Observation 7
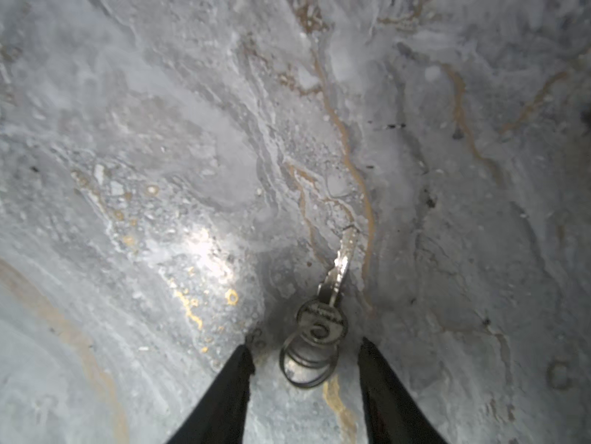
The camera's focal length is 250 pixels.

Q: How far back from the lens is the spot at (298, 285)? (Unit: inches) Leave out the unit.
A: 3.7
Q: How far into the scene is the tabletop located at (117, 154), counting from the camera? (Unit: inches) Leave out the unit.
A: 3.4
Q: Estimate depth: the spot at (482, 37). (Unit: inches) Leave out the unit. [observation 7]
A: 3.0
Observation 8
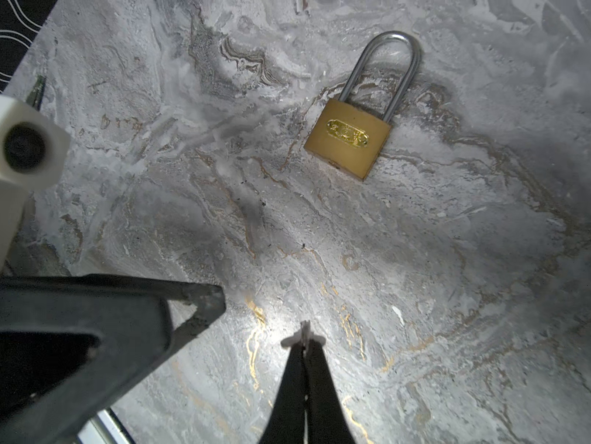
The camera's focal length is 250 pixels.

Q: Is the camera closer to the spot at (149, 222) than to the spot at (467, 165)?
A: no
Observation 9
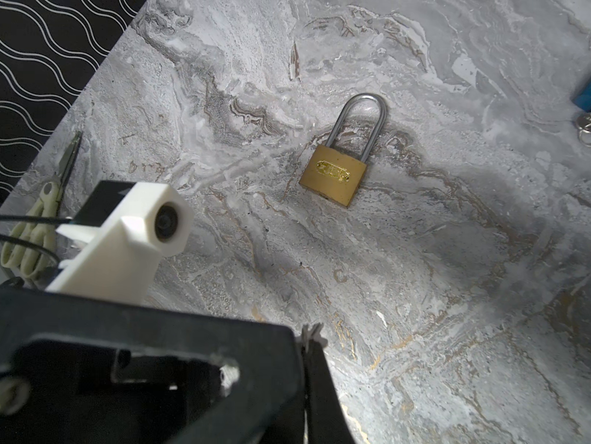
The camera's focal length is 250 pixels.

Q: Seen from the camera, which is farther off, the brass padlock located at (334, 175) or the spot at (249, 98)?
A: spot at (249, 98)
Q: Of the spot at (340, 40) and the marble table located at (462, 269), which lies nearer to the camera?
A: marble table located at (462, 269)
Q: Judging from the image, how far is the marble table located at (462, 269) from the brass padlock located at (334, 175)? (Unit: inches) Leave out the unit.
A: 5.5
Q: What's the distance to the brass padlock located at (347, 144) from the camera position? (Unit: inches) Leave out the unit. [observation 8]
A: 7.6
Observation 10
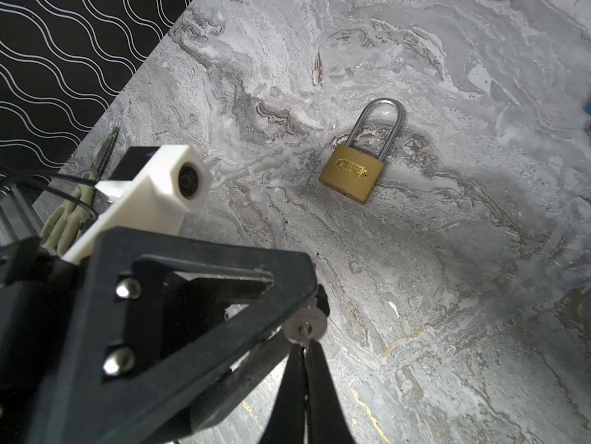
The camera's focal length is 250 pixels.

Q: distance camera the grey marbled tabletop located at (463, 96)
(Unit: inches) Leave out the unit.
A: 10.1
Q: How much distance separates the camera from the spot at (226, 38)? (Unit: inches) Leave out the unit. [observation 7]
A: 3.1
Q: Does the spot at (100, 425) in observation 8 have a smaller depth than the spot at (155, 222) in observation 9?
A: no
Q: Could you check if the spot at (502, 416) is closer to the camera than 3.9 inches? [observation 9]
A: no
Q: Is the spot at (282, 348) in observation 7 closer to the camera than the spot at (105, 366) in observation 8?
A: no
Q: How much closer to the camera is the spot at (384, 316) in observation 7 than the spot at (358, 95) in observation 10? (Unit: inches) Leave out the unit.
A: 7.9
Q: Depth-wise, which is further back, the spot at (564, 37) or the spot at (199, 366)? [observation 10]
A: spot at (564, 37)
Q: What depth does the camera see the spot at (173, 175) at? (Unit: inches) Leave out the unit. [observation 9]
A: 12.5
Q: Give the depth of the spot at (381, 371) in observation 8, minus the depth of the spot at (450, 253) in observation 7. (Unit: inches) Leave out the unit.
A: 3.9
